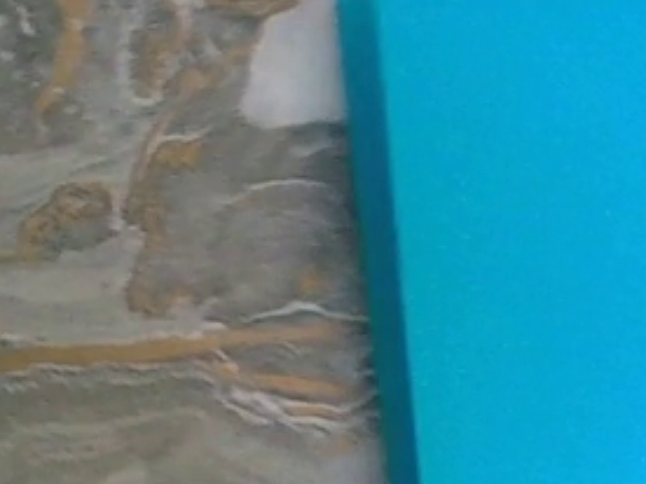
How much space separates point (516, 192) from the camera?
11.2 centimetres

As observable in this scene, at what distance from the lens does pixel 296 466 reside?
10.8cm

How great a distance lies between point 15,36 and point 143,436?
42mm

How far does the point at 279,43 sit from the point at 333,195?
1.8 centimetres

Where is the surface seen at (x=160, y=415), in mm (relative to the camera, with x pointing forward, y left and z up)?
(99, 18, -19)

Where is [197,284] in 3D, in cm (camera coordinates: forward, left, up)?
(10.0, 1.3, -0.5)

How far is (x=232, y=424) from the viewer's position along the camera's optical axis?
10.3cm

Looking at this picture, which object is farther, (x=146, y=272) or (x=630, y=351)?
(x=630, y=351)

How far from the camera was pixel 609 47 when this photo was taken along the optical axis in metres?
0.117

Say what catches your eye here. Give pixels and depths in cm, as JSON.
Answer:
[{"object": "paper", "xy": [635, 316], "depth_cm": 12.4}]

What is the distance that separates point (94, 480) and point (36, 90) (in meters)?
0.040

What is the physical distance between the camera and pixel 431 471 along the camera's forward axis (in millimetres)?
113

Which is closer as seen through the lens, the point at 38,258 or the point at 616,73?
the point at 38,258

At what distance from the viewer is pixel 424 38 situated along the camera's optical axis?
0.106 m

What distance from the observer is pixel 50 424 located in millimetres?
94

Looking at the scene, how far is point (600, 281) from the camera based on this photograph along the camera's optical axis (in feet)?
0.394

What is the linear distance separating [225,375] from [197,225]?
0.017 metres
